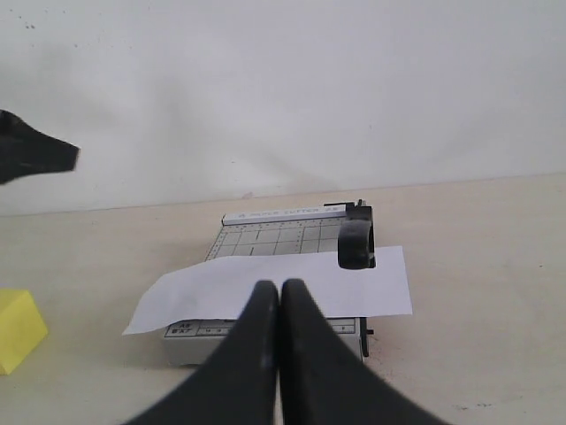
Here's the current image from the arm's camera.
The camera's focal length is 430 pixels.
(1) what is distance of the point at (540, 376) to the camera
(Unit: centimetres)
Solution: 33.6 cm.
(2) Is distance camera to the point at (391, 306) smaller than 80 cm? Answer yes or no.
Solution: Yes.
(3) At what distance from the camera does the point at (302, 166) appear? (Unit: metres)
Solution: 0.689 m.
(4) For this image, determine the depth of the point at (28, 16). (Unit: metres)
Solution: 0.664 m.
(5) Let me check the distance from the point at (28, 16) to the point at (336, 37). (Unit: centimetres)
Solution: 46.5 cm.
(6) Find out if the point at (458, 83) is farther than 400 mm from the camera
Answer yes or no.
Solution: Yes.
